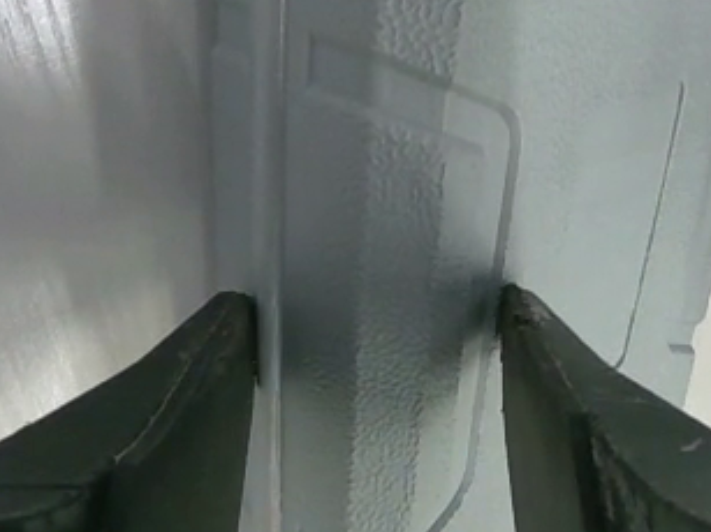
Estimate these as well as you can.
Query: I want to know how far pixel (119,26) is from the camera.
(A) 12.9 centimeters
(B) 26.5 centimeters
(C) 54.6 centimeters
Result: A
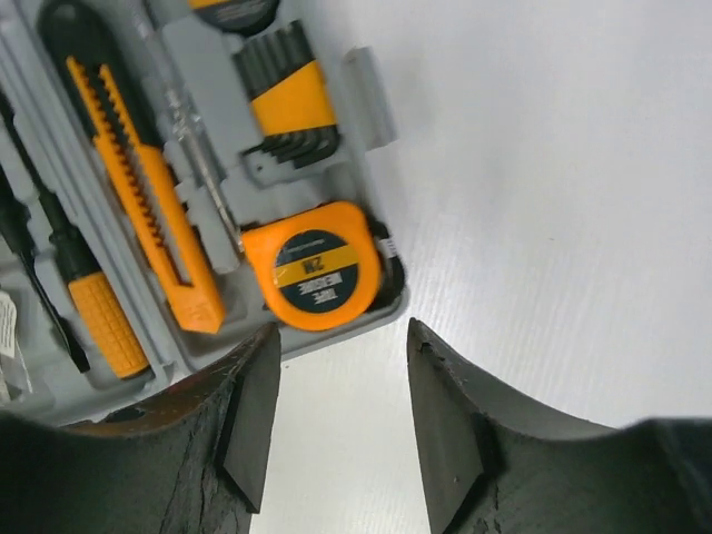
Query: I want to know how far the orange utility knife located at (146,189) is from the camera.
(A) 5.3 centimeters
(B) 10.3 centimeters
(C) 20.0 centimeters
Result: C
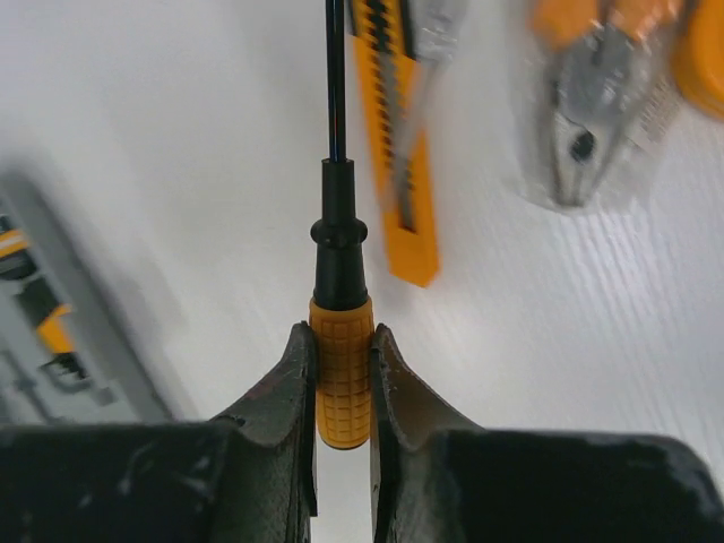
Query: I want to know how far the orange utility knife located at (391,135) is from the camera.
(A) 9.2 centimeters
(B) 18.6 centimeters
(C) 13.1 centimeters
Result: B
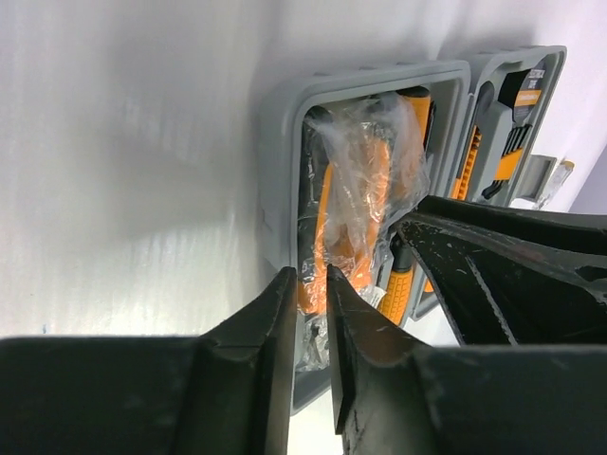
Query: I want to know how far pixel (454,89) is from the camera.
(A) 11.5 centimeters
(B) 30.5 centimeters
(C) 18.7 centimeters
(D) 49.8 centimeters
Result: C
